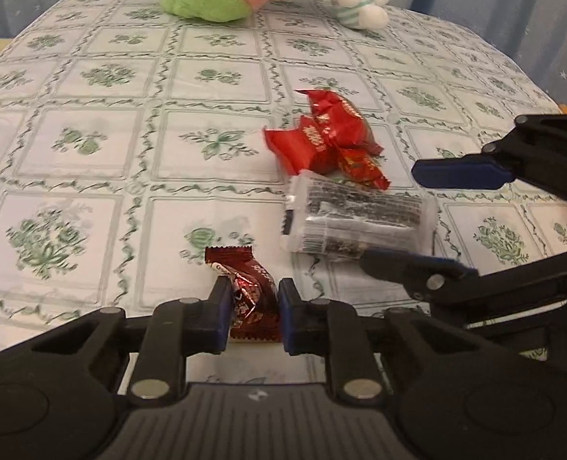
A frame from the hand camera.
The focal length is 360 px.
Checking pixel <232, 9> against pixel <128, 82>, the one with less depth is pixel <128, 82>.
Relative to the camera, pixel <177, 73> sits at a depth of 297 mm.
Pixel <302, 238> has a depth from the camera of 191 mm.
